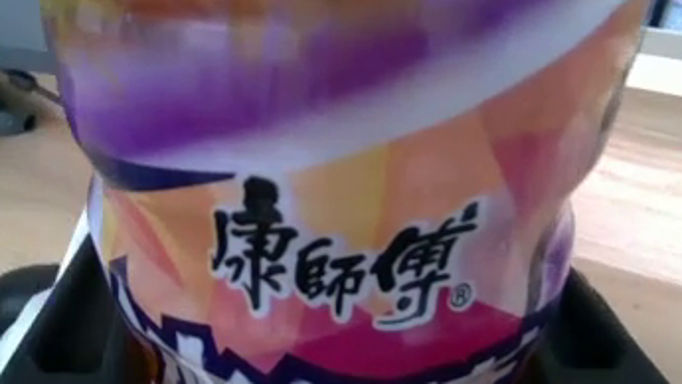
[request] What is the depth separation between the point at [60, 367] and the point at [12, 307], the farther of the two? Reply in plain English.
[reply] It's 244 mm deeper.
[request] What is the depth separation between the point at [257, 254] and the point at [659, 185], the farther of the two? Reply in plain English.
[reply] It's 439 mm deeper.
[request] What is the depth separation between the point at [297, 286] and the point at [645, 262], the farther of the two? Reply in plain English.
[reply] It's 461 mm deeper.
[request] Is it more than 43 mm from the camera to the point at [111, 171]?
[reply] yep
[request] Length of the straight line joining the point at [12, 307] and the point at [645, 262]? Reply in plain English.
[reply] About 452 mm.
